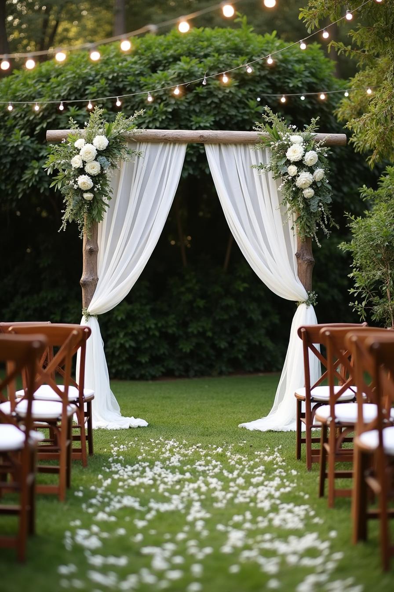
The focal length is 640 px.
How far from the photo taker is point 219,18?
38.7 feet

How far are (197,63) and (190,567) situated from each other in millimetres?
6583

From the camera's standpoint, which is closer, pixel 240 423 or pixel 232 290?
pixel 240 423

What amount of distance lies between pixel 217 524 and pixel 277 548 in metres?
0.43

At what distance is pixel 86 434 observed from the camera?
5262 millimetres

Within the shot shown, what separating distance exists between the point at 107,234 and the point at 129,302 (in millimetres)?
3440

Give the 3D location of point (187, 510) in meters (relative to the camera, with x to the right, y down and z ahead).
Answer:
(-0.05, 1.09, 3.25)

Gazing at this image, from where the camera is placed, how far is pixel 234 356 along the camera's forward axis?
30.7 feet

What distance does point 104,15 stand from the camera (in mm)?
12570

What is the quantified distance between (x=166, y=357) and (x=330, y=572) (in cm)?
676

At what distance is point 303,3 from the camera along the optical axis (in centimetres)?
1227

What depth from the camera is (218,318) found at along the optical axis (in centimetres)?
912

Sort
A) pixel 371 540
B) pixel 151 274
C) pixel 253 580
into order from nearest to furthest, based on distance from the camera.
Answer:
1. pixel 253 580
2. pixel 371 540
3. pixel 151 274

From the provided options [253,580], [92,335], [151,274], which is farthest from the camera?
[151,274]

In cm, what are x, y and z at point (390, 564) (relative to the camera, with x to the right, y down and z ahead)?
(76, 105, 252)

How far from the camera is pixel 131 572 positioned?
2.46 metres

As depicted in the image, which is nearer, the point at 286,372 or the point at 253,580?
the point at 253,580

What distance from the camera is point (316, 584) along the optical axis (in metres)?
2.34

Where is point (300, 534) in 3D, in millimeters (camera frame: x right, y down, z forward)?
(464, 1065, 2871)

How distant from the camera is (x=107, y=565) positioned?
252 centimetres

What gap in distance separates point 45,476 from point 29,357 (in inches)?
63.4

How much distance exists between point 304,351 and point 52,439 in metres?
1.91

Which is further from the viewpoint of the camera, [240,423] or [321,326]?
[240,423]
